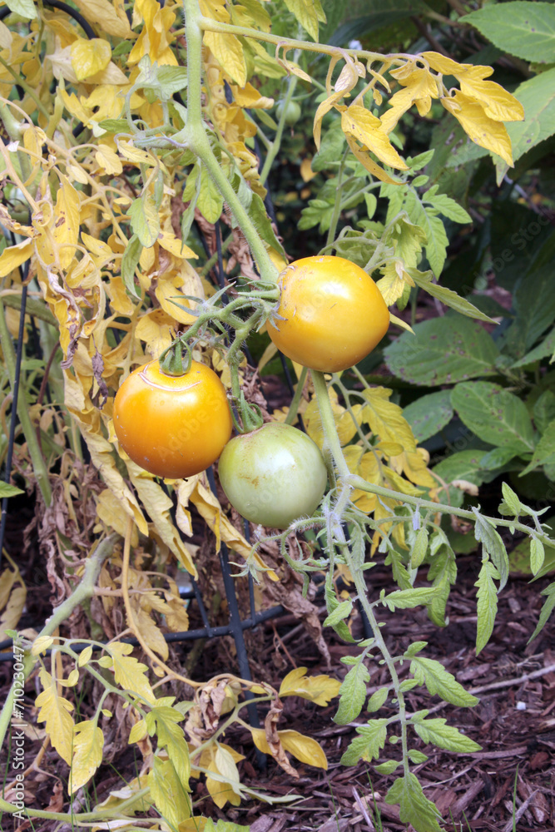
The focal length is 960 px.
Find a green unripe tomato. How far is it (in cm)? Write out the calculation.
Location: (273, 474)
Edge pixels: (220, 458), (324, 491)
Size in the image = sqrt((324 - 220)^2 + (491 - 458)^2) = 109 px
Actual size ≈ 5.3 cm
Distance from the camera = focal length * actual size / size in the image = 960 * 5.3 / 109 = 46.7 cm
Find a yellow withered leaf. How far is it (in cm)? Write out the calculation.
Location: (160, 513)
Edge pixels: (130, 460), (195, 576)
Size in the image = sqrt((195 - 130)^2 + (576 - 460)^2) = 133 px
Actual size ≈ 8.5 cm
Distance from the camera = focal length * actual size / size in the image = 960 * 8.5 / 133 = 61.4 cm
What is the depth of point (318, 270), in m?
0.45
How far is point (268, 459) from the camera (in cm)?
46.4
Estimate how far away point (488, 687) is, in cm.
76.9
